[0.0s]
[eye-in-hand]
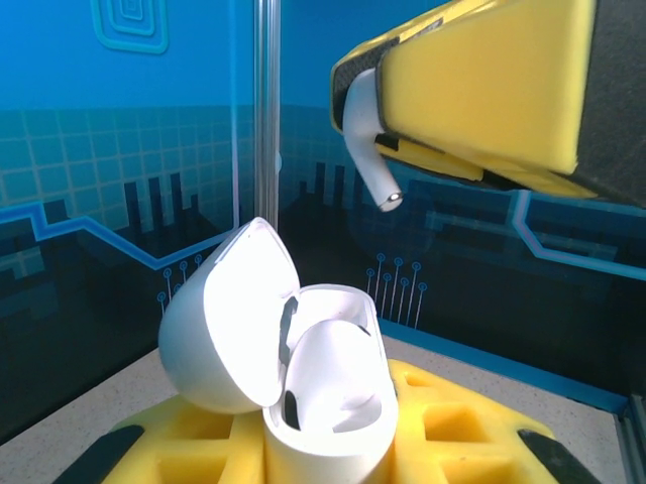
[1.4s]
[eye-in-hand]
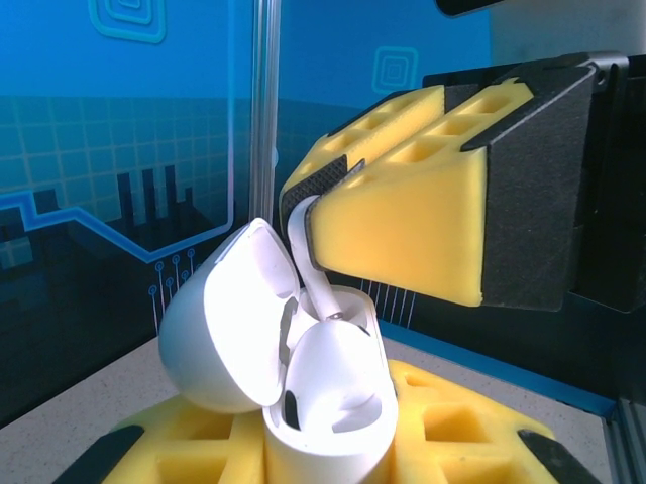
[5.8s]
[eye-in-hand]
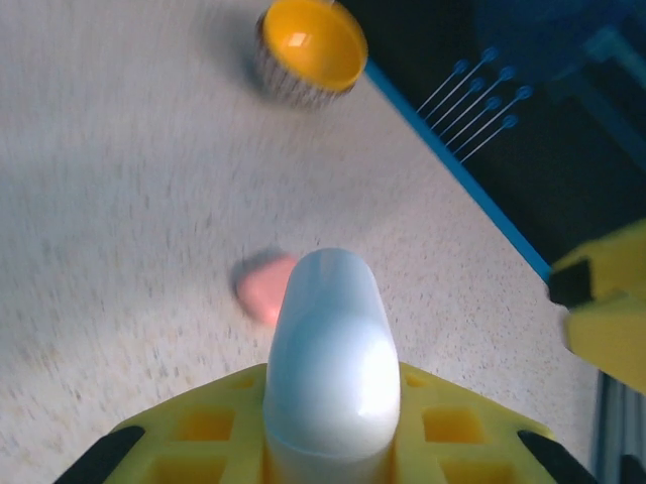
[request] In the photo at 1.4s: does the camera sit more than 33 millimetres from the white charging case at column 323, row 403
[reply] yes
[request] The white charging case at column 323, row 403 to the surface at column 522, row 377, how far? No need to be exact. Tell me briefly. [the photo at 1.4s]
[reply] ~760 millimetres
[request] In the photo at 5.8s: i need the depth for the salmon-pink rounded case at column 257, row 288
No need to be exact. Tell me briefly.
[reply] The depth is 281 millimetres.
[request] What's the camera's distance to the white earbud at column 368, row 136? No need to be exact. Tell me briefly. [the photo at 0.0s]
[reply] Its depth is about 86 millimetres.
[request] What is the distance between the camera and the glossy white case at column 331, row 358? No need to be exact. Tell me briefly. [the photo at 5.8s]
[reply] Looks like 59 millimetres.
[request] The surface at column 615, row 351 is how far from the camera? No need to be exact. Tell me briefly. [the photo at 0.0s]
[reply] Looks like 634 millimetres.
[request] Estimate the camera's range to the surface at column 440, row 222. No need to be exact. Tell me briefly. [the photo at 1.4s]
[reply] Somewhere near 79 millimetres.
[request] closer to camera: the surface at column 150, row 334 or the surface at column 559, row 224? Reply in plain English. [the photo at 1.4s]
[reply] The surface at column 559, row 224, by the look of it.
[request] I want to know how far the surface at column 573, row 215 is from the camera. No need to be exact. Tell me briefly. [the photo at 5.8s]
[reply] I'd say 575 millimetres.
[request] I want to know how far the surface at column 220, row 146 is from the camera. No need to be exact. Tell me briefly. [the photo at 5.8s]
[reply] Roughly 362 millimetres.
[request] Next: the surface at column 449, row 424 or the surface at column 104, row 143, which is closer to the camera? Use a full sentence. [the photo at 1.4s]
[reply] It looks like the surface at column 449, row 424 is nearer.
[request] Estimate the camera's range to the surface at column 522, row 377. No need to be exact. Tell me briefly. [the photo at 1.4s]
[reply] Around 693 millimetres.
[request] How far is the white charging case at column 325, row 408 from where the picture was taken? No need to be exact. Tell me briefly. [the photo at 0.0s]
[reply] Roughly 57 millimetres.
